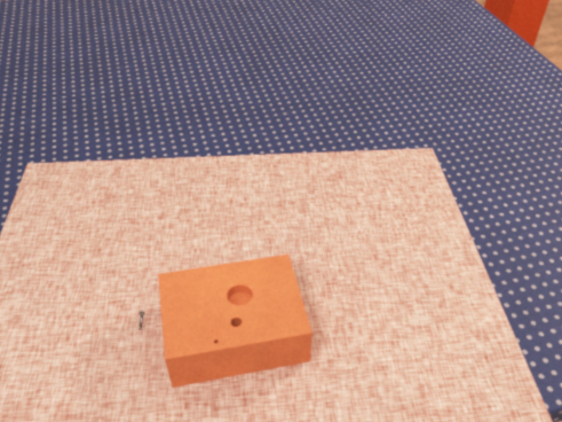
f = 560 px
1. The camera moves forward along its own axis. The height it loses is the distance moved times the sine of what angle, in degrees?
42
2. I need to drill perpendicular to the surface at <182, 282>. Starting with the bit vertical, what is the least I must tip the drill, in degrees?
0
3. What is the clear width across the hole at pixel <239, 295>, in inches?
1
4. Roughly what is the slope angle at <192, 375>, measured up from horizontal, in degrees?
90
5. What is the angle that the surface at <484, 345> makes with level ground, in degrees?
0
